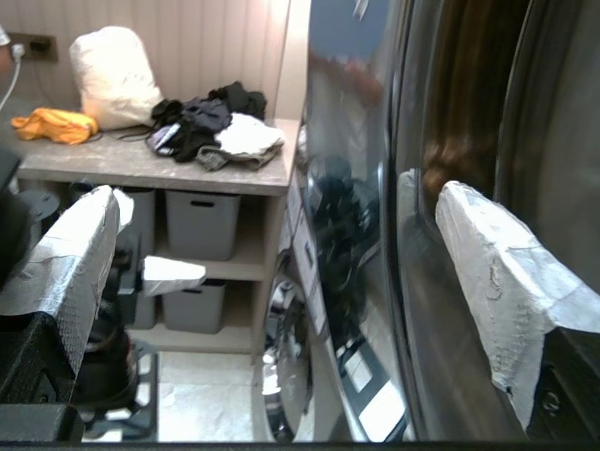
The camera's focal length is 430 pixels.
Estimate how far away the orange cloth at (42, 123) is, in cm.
134.4
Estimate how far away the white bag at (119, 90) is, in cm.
136.2
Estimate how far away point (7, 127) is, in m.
1.384
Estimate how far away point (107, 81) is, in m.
1.348
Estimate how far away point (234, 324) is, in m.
1.817
